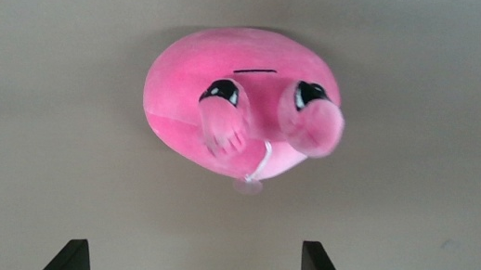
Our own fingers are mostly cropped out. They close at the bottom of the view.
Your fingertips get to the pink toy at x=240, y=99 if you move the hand 26 mm right, 73 mm up and 92 mm forward.
